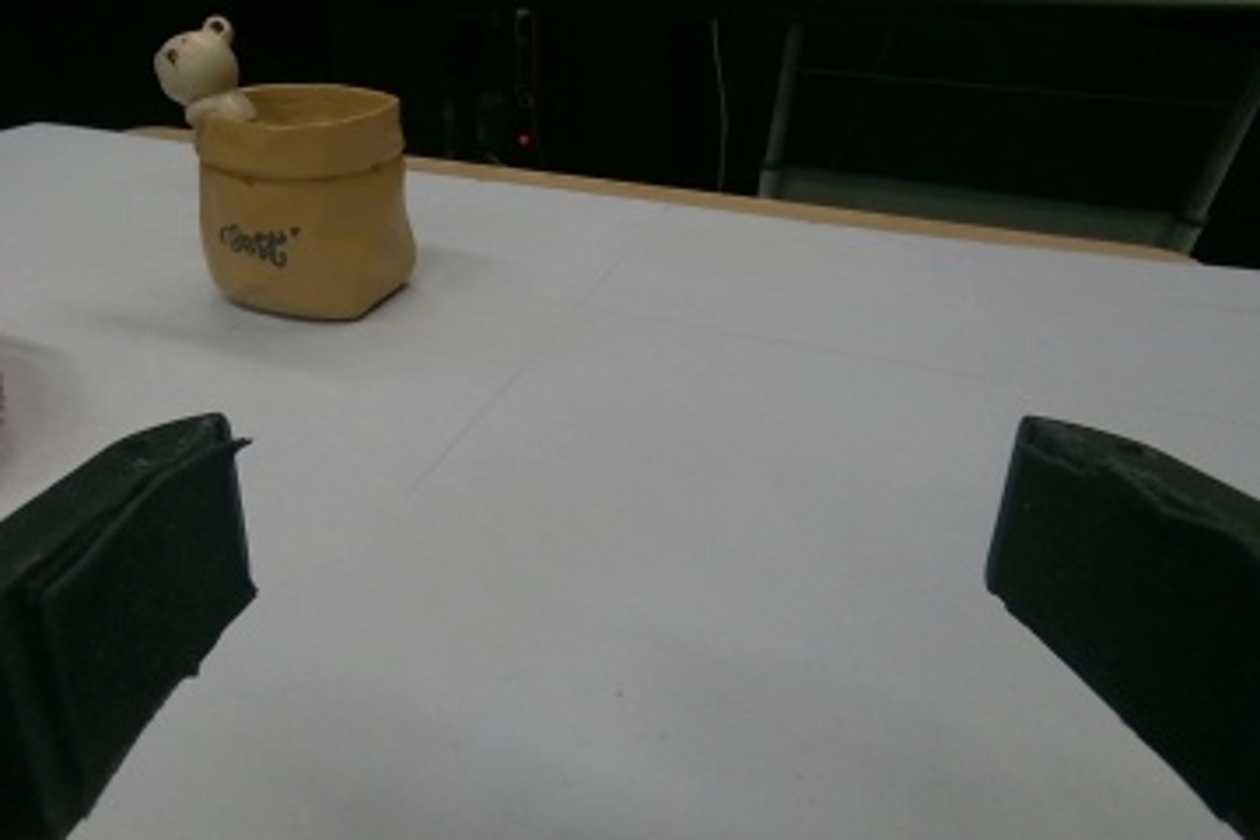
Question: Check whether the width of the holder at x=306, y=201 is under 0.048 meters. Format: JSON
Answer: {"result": false}

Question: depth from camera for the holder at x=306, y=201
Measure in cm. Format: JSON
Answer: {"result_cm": 27.6}

